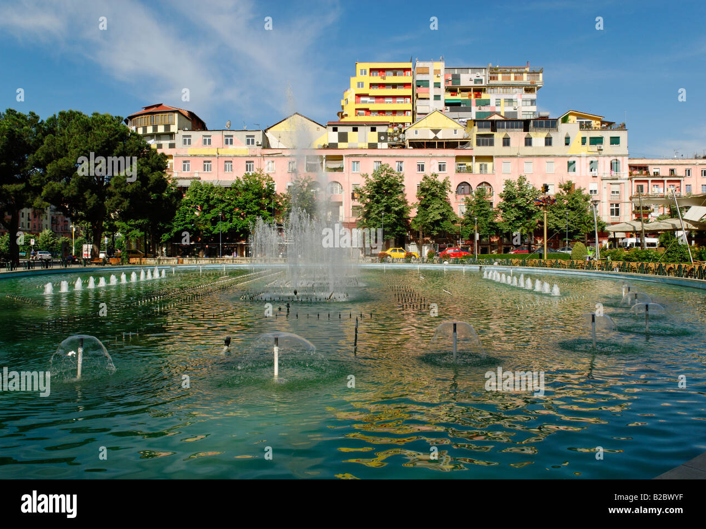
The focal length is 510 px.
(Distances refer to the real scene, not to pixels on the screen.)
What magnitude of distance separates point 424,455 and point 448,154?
5675cm

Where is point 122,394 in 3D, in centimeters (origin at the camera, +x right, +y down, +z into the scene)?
(-339, 192, 754)

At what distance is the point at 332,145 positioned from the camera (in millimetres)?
61869

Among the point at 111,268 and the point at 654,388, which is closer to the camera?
the point at 654,388

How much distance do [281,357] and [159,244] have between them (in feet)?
172

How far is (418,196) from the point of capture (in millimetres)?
57109

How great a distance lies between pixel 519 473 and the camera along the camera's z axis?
4949mm

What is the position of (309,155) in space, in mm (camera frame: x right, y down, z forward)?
(-5400, -13478, 63144)

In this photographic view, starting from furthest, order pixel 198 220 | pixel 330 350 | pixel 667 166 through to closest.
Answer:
1. pixel 667 166
2. pixel 198 220
3. pixel 330 350

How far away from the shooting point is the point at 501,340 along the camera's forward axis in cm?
1168

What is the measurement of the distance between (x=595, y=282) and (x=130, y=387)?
26.0m

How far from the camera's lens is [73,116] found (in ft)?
143

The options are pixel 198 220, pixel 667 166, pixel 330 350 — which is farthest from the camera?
pixel 667 166

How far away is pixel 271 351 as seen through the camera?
1024 centimetres

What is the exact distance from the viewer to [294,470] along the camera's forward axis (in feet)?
16.6

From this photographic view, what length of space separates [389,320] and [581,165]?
5300 cm

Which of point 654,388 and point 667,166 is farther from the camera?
point 667,166

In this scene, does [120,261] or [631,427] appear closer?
[631,427]

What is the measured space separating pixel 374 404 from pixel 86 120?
144 ft

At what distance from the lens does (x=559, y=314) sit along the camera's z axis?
15662 mm

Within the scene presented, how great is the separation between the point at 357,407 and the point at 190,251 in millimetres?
54164

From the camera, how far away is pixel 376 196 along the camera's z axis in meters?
55.3
